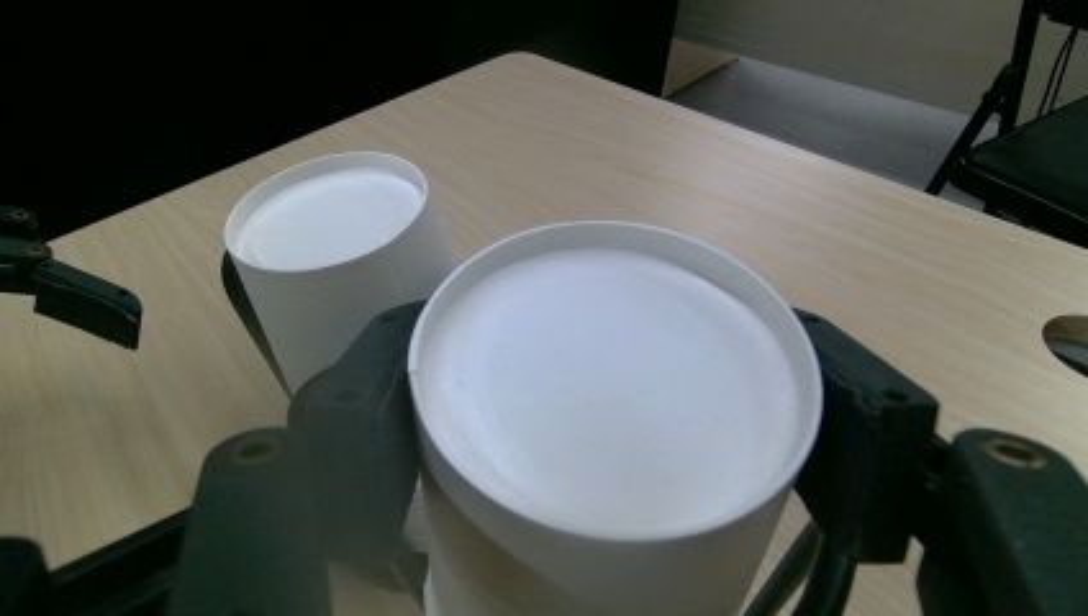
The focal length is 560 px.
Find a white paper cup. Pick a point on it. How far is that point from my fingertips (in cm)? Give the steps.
Where the fingertips would meet: pixel (587, 340), depth ≈ 11.2 cm
White paper cup: pixel (334, 234), depth ≈ 14.0 cm
Forward = object depth - fingertip depth = 14.0 - 11.2 = 2.8 cm
Right of the fingertips ≈ -6.1 cm
Down from the fingertips ≈ -2.5 cm
Distance = sqrt(forward^2 + right^2 + down^2) = sqrt(2.8^2 + (-6.1)^2 + (-2.5)^2) = 7.2 cm
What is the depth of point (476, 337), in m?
0.09
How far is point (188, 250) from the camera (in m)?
0.40
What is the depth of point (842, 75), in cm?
147.0
